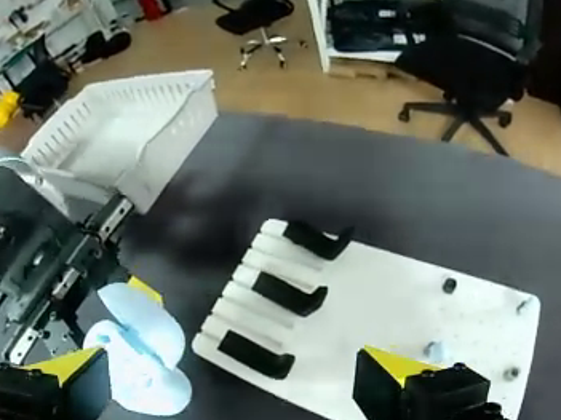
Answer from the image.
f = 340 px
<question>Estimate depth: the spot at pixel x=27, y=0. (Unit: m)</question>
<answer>2.725</answer>
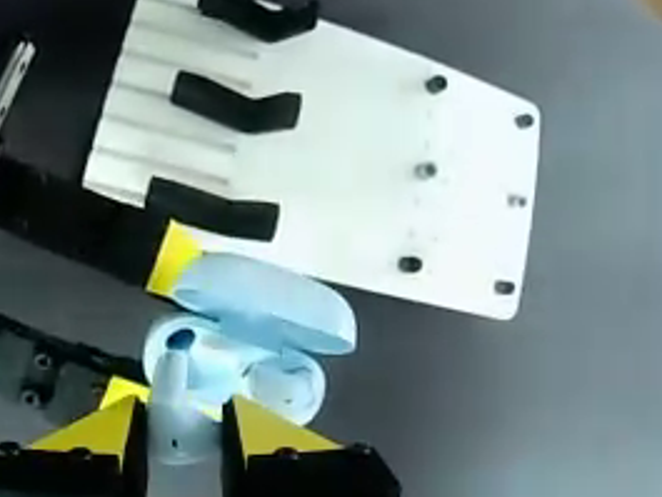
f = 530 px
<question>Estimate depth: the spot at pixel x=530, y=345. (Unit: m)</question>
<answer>0.377</answer>
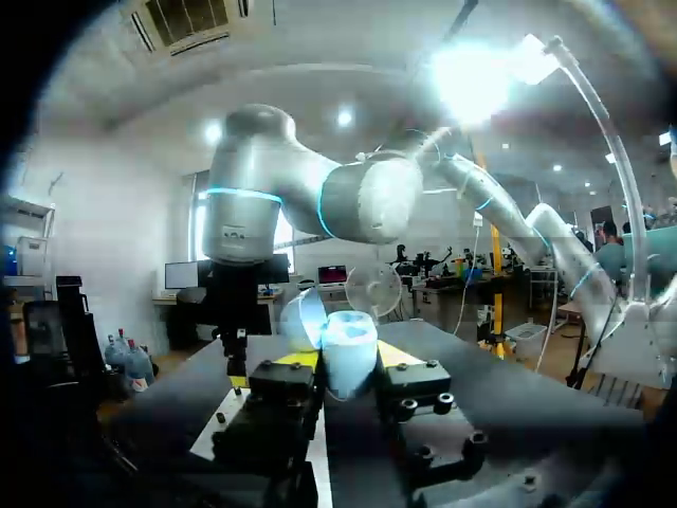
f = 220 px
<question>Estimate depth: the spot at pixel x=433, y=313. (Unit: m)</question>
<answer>1.545</answer>
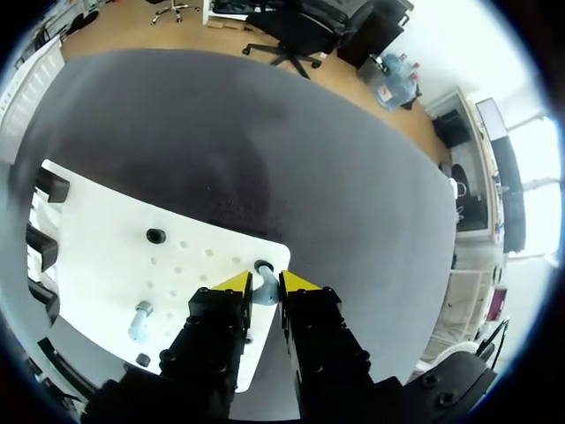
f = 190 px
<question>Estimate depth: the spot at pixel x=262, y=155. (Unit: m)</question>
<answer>0.152</answer>
